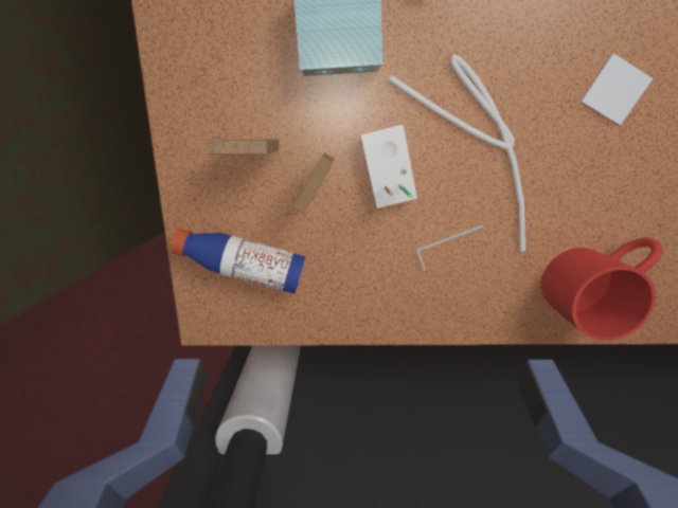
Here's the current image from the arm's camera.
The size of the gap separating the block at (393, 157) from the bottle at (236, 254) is 97 mm.
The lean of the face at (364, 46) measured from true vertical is 90°.
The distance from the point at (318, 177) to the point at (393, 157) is 93 mm.
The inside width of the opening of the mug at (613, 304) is 77 mm.
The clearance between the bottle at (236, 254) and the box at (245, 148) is 89 mm.
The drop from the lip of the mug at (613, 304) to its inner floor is 63 mm.
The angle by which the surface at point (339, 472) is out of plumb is 0°.
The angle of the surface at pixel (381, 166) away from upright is 90°.
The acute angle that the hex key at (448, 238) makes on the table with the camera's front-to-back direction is 68°.
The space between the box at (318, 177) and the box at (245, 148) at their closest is 44 mm.
